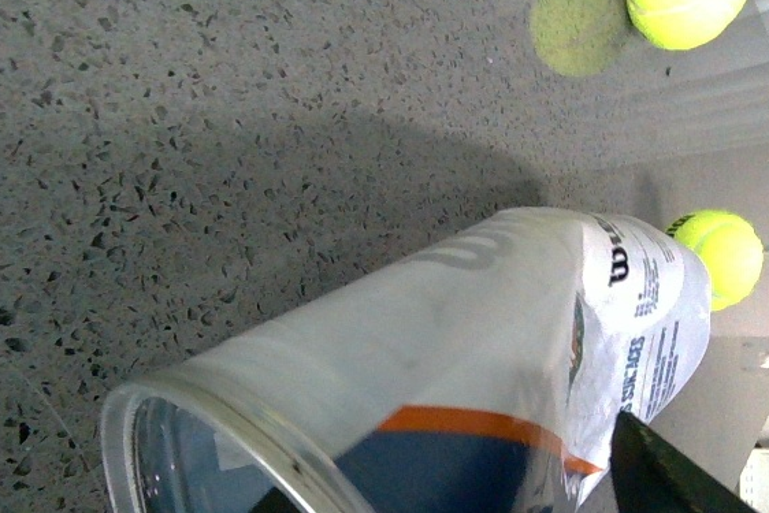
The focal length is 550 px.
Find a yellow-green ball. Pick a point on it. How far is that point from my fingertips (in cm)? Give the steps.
Where the fingertips would meet: at (479, 433), depth ≈ 10.2 cm
Yellow-green ball: at (720, 235), depth ≈ 34.5 cm
Forward = object depth - fingertip depth = 34.5 - 10.2 = 24.3 cm
Right of the fingertips ≈ 17.4 cm
Down from the fingertips ≈ -7.4 cm
Distance = sqrt(forward^2 + right^2 + down^2) = sqrt(24.3^2 + 17.4^2 + (-7.4)^2) = 30.8 cm
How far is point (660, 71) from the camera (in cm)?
40.1
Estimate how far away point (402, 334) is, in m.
0.09
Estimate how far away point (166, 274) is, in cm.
10.8
